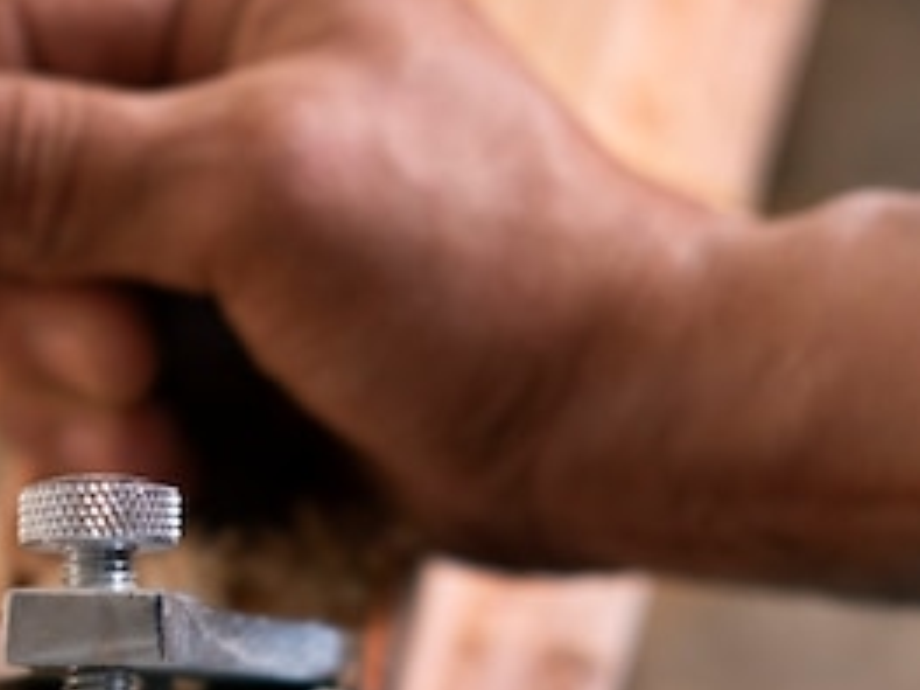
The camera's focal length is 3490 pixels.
| the point at <536, 348> depth (centimeters) | 56 |
| shallower of the point at <229, 211> and the adjustment screw | adjustment screw |
| camera-to-point at <295, 169> distance (centimeters) | 54 |
| the point at <155, 362> camera depth (centimeters) | 59 |
| line length the point at <536, 348> to the adjustment screw near <99, 523> (centimeters) | 14 |
